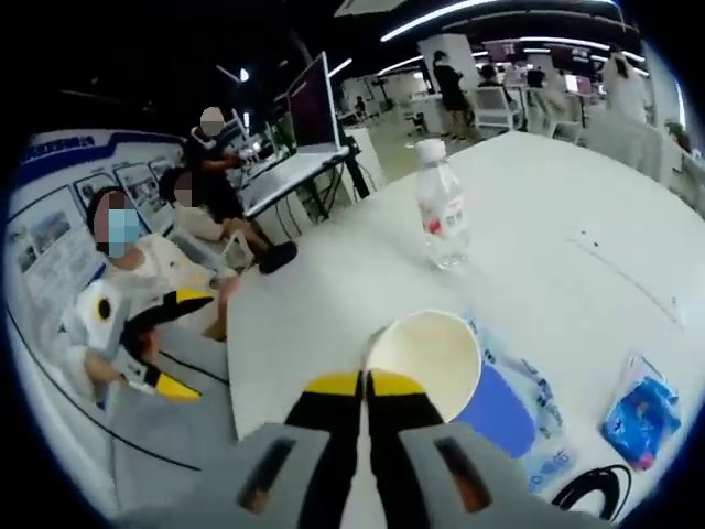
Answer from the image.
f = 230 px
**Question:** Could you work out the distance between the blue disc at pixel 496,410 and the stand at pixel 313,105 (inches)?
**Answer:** 26

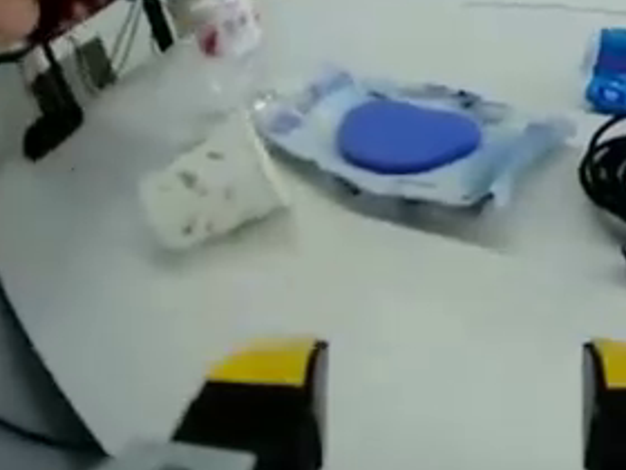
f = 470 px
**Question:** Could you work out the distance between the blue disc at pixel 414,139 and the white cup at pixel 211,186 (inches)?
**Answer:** 5

